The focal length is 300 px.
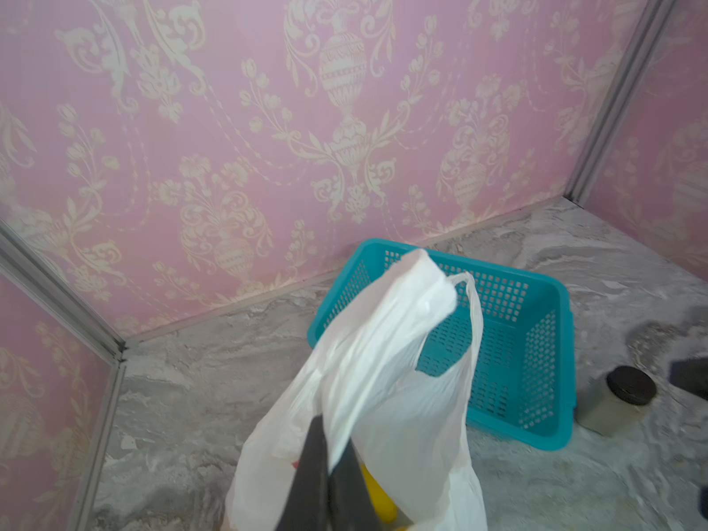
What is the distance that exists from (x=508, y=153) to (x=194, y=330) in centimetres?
79.4

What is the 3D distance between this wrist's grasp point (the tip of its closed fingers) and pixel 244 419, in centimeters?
47.9

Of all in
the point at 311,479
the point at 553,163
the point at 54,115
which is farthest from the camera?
the point at 553,163

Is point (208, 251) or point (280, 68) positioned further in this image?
point (208, 251)

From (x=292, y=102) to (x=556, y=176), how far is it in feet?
2.296

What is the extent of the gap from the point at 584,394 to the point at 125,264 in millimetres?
809

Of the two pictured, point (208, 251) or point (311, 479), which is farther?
point (208, 251)

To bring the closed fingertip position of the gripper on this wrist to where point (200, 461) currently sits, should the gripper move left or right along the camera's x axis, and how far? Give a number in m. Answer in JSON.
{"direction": "left", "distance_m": 0.234}

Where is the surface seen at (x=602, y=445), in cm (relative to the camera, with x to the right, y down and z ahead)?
(33.7, 23.0, 44.3)

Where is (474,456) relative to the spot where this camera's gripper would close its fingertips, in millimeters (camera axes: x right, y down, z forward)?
(175, 202, 347)

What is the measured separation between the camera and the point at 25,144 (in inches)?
15.24

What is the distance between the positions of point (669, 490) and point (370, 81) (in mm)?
665

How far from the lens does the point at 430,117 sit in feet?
1.910

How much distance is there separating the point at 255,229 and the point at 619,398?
0.603 metres

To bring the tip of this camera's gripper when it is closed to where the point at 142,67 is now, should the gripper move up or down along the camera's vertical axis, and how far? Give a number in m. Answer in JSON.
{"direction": "up", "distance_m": 0.306}

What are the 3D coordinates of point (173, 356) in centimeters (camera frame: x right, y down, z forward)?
(-37.6, 17.6, 58.9)

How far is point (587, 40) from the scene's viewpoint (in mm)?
600

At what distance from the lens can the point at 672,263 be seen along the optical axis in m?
0.648

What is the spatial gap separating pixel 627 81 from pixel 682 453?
64.8 centimetres

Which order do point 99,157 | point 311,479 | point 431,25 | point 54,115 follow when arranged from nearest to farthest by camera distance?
point 311,479 < point 54,115 < point 99,157 < point 431,25

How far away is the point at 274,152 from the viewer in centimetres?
51.8

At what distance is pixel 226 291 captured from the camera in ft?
2.185

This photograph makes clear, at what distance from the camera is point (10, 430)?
396 millimetres

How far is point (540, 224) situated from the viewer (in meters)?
0.765

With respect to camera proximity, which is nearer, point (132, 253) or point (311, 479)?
point (311, 479)

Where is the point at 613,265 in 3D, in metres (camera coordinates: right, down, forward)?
(0.525, -0.001, 0.658)

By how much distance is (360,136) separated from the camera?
55.6cm
